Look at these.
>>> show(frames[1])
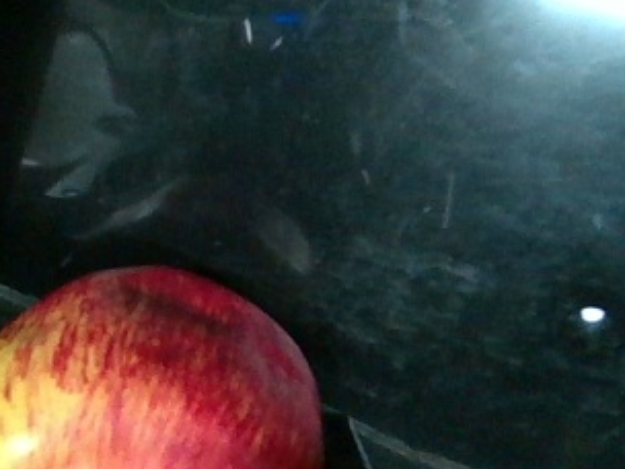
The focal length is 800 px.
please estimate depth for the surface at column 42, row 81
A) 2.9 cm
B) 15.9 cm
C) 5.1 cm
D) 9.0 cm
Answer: B)
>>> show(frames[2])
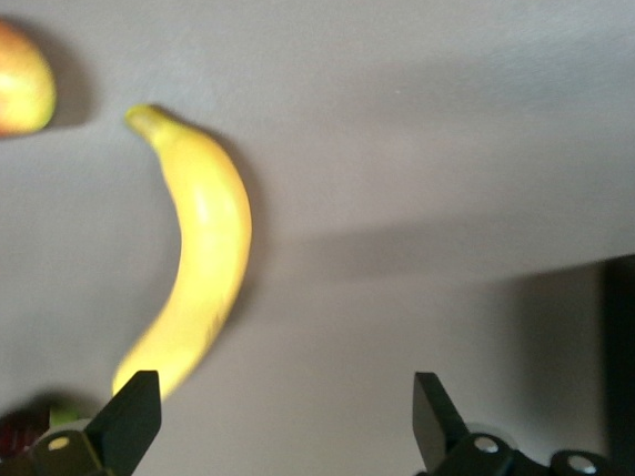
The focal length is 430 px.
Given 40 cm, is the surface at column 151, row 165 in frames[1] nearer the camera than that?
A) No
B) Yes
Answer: B)
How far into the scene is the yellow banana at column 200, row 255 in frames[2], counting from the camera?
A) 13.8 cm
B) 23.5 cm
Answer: B)
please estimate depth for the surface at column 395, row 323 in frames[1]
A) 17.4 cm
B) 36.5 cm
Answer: A)
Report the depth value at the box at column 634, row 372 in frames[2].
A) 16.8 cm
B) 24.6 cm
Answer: B)
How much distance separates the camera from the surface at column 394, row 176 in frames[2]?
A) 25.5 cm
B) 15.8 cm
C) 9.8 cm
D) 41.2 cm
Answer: A)
